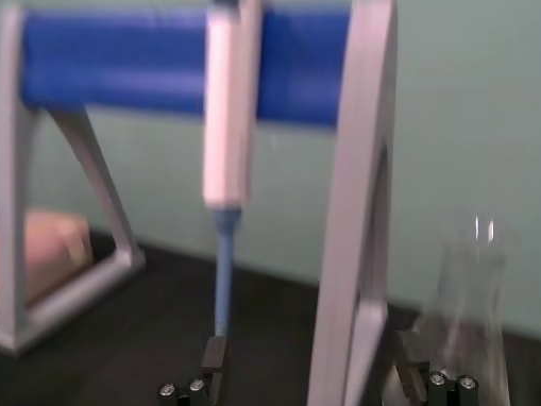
Question: Compute the depth of point (122, 5) in camera coordinates. I need it in inches. Round it.
Answer: 29 inches

Question: is point (162, 204) nearer to camera compared to point (79, 222)
(Y/N)
Answer: N

Question: Looking at this photo, what's the depth of point (75, 14)? I need it in inches. Round it.
Answer: 12 inches

Question: Give me the direct distance from point (162, 204) to point (326, 293). I need it in inches. Round it.
Answer: 27 inches

Question: Estimate the camera's range to point (403, 128). I need it in inches. Round it.
Answer: 23 inches

Question: Which is the closer of the two, point (266, 184) or point (326, 293)?
Answer: point (326, 293)

